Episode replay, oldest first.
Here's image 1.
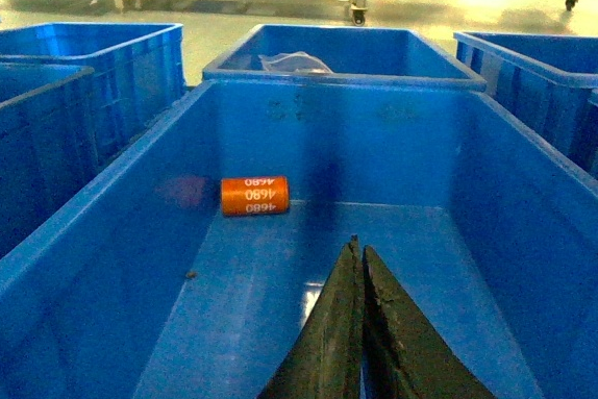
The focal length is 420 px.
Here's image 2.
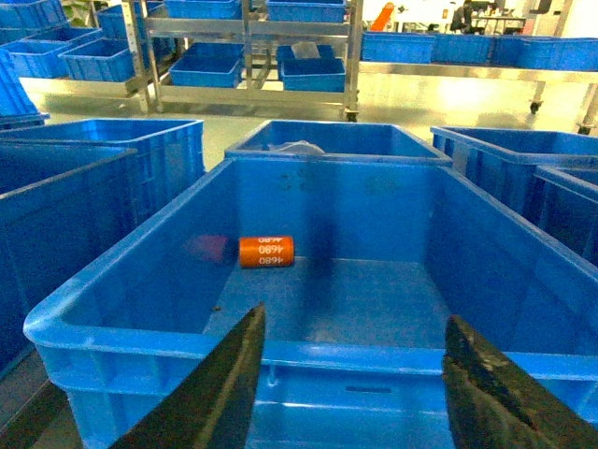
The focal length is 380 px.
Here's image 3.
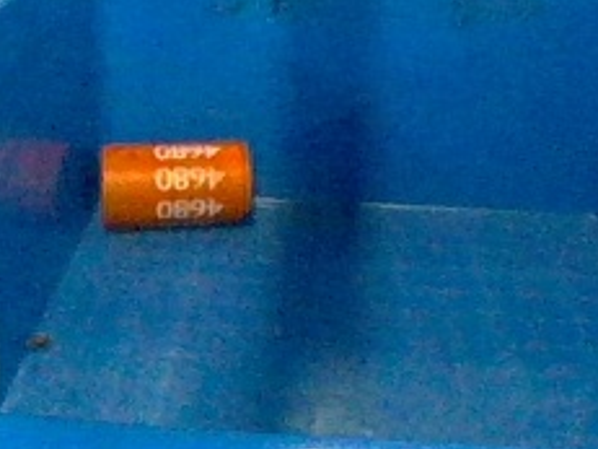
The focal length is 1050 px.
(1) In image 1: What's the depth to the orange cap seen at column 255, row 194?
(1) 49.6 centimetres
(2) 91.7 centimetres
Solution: 1
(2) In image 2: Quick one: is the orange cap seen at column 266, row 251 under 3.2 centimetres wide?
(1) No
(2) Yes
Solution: 1
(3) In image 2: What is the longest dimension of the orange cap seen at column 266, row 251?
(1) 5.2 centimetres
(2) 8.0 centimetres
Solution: 2
